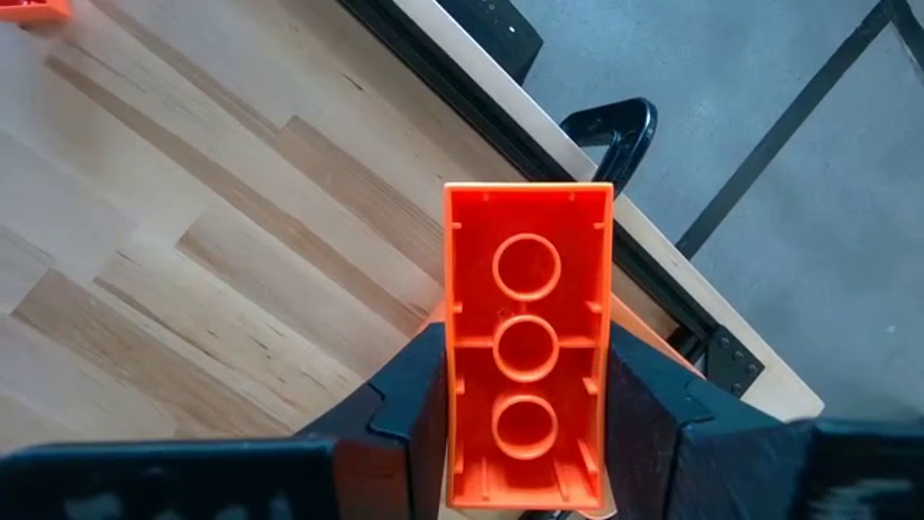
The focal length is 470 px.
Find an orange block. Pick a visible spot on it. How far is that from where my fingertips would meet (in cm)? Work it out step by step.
Where the fingertips would meet: at (517, 340), depth ≈ 10.9 cm
Orange block: at (527, 347), depth ≈ 9.1 cm
Forward = object depth - fingertip depth = 9.1 - 10.9 = -1.8 cm
Right of the fingertips ≈ 0.0 cm
Down from the fingertips ≈ -0.2 cm
Distance = √(forward² + right² + down²) = √((-1.8)² + 0.0² + (-0.2)²) = 1.8 cm
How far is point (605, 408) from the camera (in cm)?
8.5
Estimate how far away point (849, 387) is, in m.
1.65
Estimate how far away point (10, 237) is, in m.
0.28
